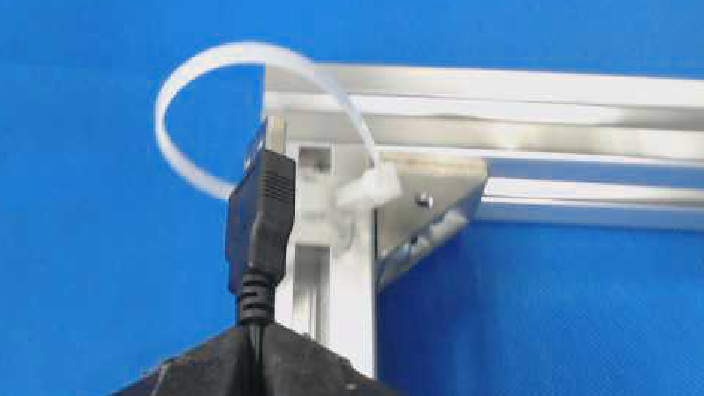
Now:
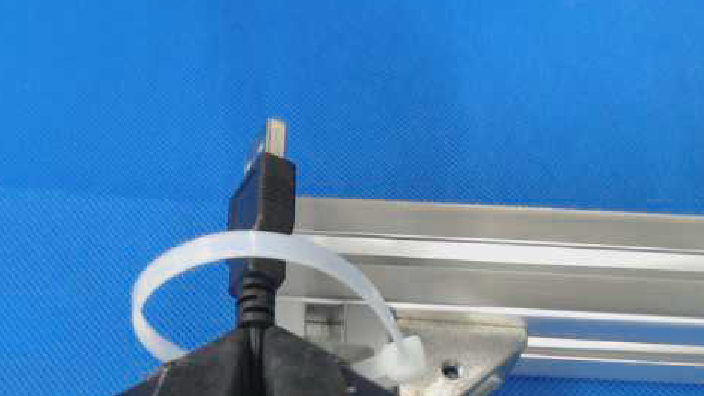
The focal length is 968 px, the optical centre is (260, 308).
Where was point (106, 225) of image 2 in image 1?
[124, 101]
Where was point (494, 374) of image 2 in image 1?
[460, 209]
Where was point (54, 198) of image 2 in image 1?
[77, 79]
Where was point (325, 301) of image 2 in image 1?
[316, 144]
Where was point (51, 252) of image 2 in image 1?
[76, 123]
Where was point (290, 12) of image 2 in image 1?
out of view
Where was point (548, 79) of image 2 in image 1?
out of view
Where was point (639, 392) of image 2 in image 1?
[588, 236]
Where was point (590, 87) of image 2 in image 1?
out of view
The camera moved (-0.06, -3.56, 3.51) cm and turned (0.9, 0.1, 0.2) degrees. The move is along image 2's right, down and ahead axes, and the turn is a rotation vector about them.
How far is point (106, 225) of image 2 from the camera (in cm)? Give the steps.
Same point in image 1: (124, 101)
Lens distortion: small
Corrected for the turn = (124, 101) rotated by (-0.9, -0.1, -0.2) degrees = (122, 117)
Shift in y = 117 - 225 = -108 px
Pixels from centre = 117 - 308 = -191 px
Depth = (focal length · move down - pixels from centre · move ahead) / shift = (968 · (-3.56) - (-191) · 3.51) / (-108) = (-3446.08 - (-670.41)) / (-108) = -2775.67 / (-108) = 25.7 cm
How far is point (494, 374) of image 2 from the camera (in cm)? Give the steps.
Same point in image 1: (460, 209)
Lens distortion: small
Corrected for the turn = (460, 209) rotated by (-0.9, -0.1, -0.2) degrees = (458, 224)
Shift in y = 224 - 374 = -150 px
Pixels from centre = 224 - 308 = -84 px
Depth = (focal length · move down - pixels from centre · move ahead) / shift = (968 · (-3.56) - (-84) · 3.51) / (-150) = (-3446.08 - (-294.84)) / (-150) = -3151.24 / (-150) = 21.0 cm
